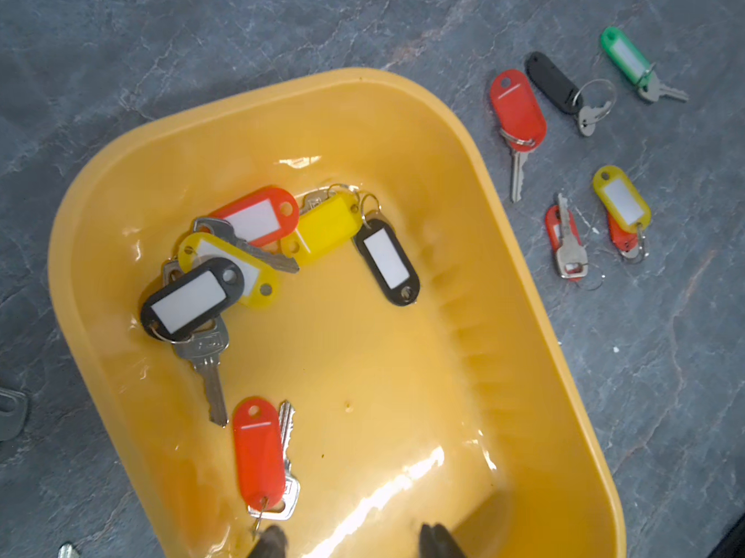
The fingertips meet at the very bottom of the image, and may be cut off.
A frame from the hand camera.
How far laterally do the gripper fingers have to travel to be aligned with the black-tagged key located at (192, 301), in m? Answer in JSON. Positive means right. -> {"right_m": -0.075}
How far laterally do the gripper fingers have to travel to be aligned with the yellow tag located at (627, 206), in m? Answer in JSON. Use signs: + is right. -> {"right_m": 0.190}
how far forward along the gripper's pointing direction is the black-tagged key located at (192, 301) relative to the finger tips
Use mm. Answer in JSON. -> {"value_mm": 98}
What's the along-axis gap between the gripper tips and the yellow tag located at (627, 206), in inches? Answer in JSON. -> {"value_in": 8.0}
